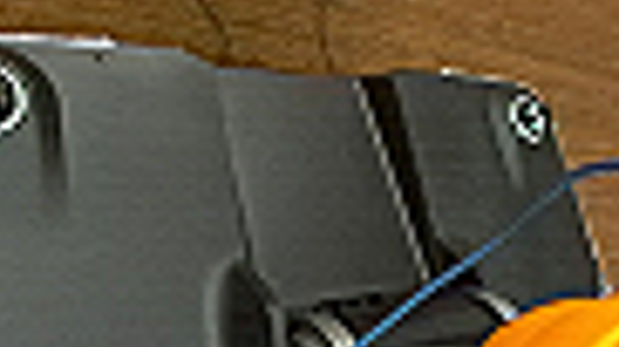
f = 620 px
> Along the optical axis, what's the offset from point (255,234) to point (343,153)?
9.1 cm
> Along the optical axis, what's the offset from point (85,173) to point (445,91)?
20.4 cm
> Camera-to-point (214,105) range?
51.9 cm
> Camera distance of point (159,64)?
51.4 cm
